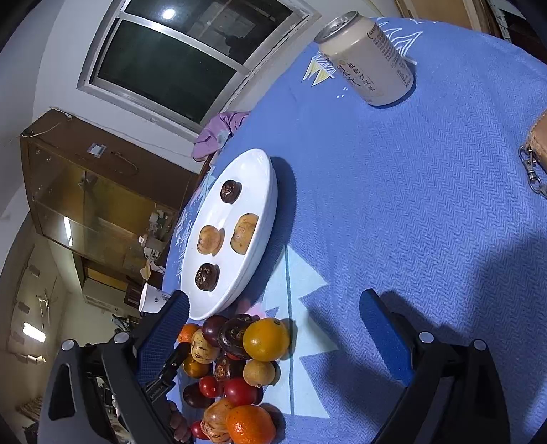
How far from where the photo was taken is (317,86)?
0.989ft

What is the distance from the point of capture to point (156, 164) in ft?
4.368

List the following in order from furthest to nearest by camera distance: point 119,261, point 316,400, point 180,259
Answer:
1. point 119,261
2. point 180,259
3. point 316,400

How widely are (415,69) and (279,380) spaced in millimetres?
328

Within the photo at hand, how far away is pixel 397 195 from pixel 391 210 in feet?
0.040

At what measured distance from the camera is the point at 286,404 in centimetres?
13.3

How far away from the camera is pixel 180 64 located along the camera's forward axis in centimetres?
105.5

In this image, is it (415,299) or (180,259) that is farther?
(180,259)

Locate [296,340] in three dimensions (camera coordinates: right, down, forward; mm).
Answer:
(18, 96, 159)

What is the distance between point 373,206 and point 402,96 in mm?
123

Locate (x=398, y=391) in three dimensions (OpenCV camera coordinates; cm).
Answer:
(7.1, 9.5, 8.0)

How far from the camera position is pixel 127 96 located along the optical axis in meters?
1.106

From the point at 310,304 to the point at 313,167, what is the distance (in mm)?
143

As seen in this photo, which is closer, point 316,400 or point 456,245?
point 456,245

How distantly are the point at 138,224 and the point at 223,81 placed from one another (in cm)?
123.1

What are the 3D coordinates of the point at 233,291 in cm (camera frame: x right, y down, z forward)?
(-3.9, 6.7, 20.2)

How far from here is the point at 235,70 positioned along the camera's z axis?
1.152 meters

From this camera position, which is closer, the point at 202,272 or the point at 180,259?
the point at 202,272

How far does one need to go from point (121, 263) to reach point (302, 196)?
2.114 metres

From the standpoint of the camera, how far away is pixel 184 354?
0.234 metres

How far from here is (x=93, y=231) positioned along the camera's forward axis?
1345mm

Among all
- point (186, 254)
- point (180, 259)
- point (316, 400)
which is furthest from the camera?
point (180, 259)

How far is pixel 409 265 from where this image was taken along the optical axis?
113 millimetres
